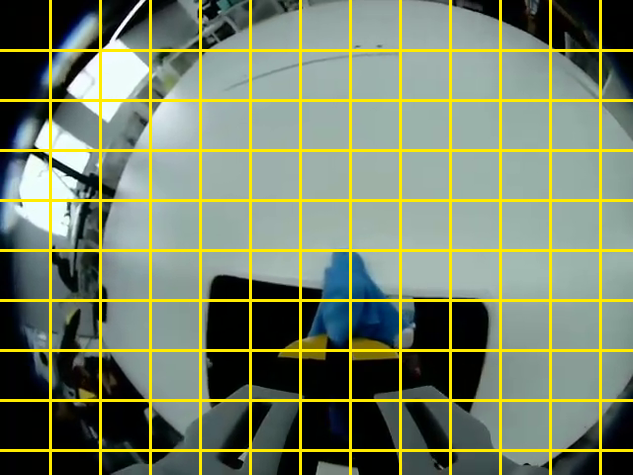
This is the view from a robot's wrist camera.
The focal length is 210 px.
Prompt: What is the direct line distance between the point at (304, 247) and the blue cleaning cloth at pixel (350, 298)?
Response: Just about 67 millimetres.

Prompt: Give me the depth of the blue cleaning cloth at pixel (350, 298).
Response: Depth: 104 millimetres.

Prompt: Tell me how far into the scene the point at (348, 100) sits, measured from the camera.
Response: Somewhere near 187 millimetres.

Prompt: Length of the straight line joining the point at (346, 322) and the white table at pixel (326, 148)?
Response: approx 147 millimetres

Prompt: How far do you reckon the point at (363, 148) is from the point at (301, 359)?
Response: roughly 164 millimetres

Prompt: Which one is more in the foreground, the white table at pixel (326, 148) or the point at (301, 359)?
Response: It's the point at (301, 359).

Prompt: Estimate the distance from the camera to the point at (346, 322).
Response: The depth is 99 millimetres.

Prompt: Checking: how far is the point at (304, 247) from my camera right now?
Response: It's 159 millimetres away.

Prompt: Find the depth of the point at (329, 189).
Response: Around 165 millimetres.

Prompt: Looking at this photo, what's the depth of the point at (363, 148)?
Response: Close to 167 millimetres.

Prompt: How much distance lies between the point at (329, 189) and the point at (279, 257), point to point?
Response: That's roughly 68 millimetres.

